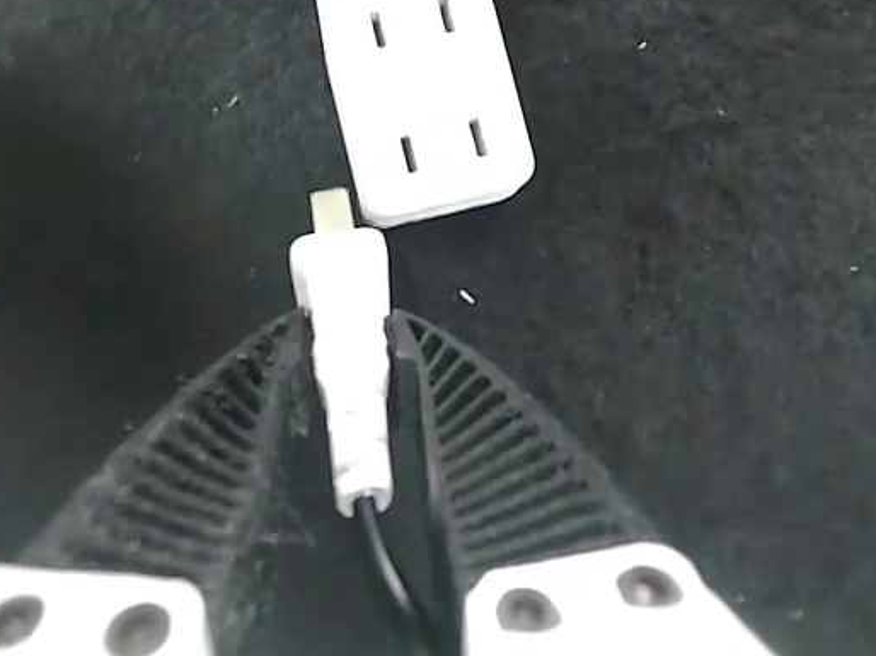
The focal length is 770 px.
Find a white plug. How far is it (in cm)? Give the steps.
Location: (338, 273)
Opposite edges: (334, 191), (354, 507)
Span in pixels = √((354 - 334)² + (507 - 191)²) = 317 px
Real span ≈ 5.3 cm
Depth = focal length · real span / span in pixels = 770 · 5.3 / 317 = 12.9 cm
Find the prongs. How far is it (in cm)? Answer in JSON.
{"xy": [326, 203], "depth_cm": 13.6}
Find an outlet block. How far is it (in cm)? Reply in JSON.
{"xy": [418, 77], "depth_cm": 13.0}
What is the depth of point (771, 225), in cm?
15.2
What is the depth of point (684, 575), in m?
0.078
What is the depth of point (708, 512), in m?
0.148
